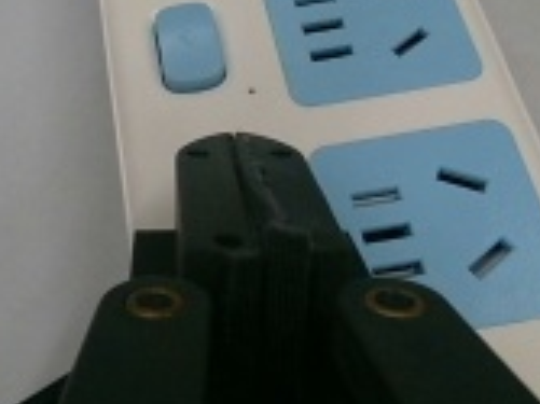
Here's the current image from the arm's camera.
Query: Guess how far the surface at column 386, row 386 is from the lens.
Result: approximately 6.5 cm
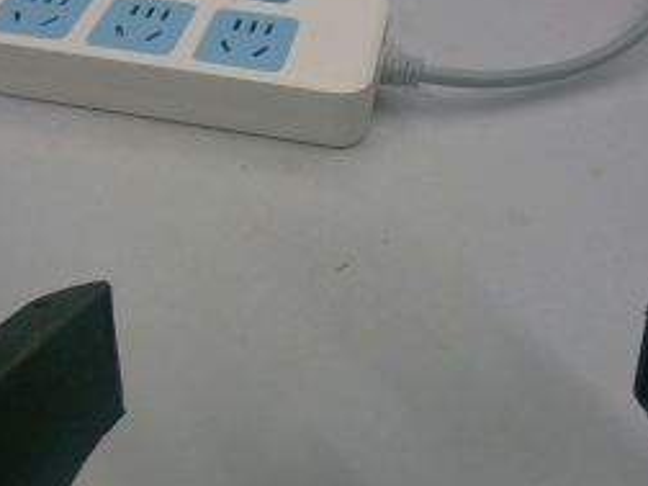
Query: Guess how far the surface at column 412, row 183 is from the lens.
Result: approximately 21.2 cm
